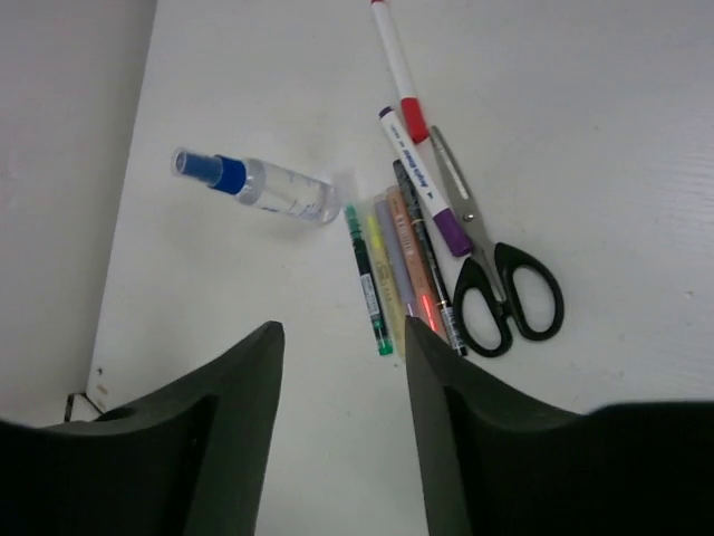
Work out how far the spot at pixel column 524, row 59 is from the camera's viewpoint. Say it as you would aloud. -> Twenty-six centimetres
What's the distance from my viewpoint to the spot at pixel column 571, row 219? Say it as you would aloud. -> Twenty-four centimetres
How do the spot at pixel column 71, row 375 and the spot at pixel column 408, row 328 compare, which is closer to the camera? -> The spot at pixel column 408, row 328
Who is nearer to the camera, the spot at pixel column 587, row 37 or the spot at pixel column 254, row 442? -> The spot at pixel column 254, row 442
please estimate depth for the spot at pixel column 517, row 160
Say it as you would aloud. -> Twenty-six centimetres
